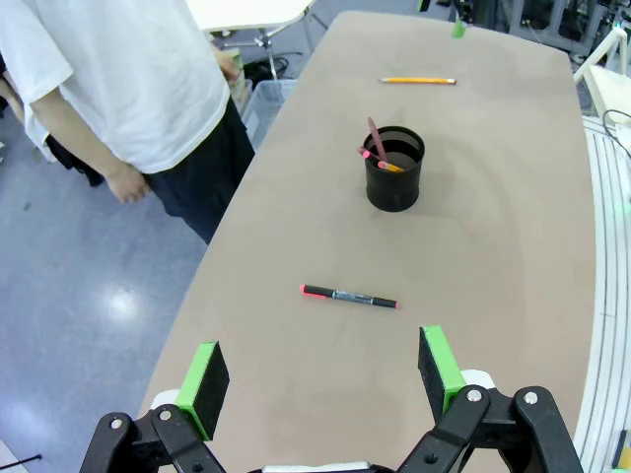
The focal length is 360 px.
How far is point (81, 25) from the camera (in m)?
0.396
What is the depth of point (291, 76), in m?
2.140
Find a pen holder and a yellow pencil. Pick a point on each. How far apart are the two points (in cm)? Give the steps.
Pen holder: pixel (390, 191), depth ≈ 48.7 cm
Yellow pencil: pixel (386, 79), depth ≈ 65.5 cm
Offset in the image plane ≈ 25.8 cm
Depth offset = 65.5 − 48.7 = 16.8 cm
Distance = √(offset in the image plane² + depth offset²) = √(25.8² + 16.8²) = 30.8 cm
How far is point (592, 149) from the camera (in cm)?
66.2
